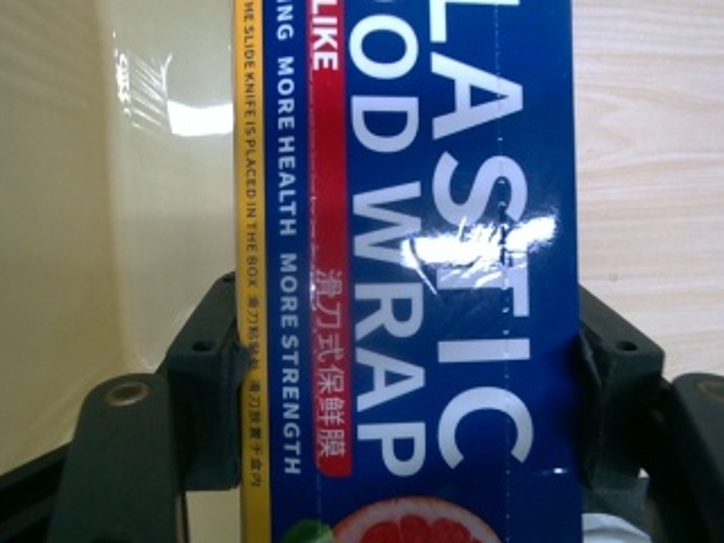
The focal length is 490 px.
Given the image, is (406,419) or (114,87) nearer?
(406,419)

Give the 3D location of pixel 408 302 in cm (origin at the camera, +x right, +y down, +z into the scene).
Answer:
(0.7, 0.5, 7.9)

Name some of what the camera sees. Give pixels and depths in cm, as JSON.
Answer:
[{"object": "box", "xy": [428, 281], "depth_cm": 7.9}]

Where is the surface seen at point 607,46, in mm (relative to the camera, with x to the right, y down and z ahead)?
(147, -135, 299)

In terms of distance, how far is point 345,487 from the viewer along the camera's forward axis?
7.7cm

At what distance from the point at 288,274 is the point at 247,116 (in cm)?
2.6

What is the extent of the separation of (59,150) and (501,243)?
202 mm

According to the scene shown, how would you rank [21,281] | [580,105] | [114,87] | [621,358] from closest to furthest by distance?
[621,358] < [21,281] < [114,87] < [580,105]

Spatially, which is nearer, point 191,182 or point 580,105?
point 191,182

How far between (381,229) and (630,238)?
0.302m

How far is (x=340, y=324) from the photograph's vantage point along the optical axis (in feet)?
0.255

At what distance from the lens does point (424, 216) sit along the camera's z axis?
0.079 metres

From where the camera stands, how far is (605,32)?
0.297 meters

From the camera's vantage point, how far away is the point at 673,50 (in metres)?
0.308

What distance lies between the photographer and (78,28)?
22.4cm

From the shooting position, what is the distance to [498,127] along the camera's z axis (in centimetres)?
8.0

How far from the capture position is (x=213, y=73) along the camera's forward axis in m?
0.259

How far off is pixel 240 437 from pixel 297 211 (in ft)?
0.121
